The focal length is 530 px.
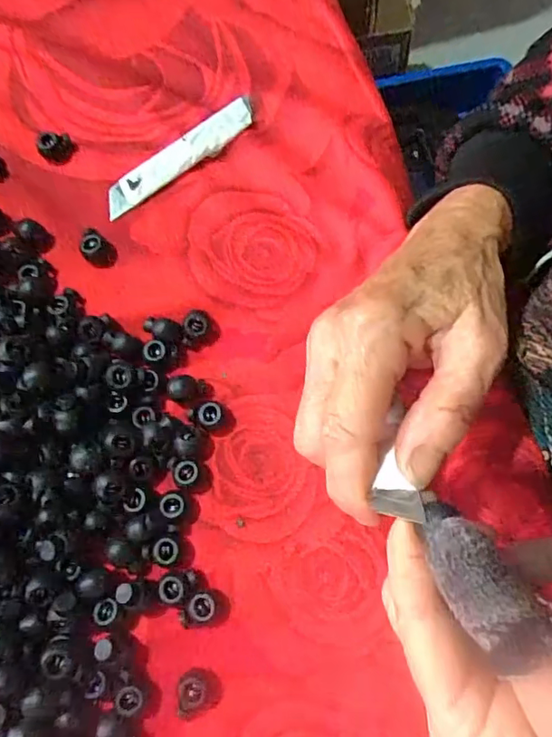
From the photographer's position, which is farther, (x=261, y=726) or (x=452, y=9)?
(x=452, y=9)

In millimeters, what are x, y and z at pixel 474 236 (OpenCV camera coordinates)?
(80, -53, 214)

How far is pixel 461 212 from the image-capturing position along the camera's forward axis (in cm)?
22.2

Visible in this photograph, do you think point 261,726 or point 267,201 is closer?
point 261,726

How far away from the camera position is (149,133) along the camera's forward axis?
0.317 m

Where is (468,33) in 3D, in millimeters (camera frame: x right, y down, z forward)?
(362, -630, 1001)

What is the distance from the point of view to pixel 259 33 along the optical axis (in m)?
0.336

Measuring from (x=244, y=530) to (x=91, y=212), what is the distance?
197 millimetres

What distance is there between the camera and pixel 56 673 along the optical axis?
22.3 cm

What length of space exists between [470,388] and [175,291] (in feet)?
0.550

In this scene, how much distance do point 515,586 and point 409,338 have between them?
0.283 feet

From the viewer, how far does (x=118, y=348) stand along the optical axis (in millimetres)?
277

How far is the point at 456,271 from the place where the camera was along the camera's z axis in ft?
0.654

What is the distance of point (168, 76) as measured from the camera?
32.9 centimetres

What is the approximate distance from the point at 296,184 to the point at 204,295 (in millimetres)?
83

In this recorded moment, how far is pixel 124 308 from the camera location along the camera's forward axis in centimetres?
28.9

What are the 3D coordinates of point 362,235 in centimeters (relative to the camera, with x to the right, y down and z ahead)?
(4.6, -7.0, 28.2)

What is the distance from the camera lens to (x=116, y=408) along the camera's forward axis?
26.8cm

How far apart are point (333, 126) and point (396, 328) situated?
173 mm

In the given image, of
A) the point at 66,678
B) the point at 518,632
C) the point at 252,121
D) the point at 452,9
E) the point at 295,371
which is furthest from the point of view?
the point at 452,9

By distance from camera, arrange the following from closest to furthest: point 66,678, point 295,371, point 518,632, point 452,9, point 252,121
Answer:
point 518,632, point 66,678, point 295,371, point 252,121, point 452,9

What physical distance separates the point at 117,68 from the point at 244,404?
0.746ft
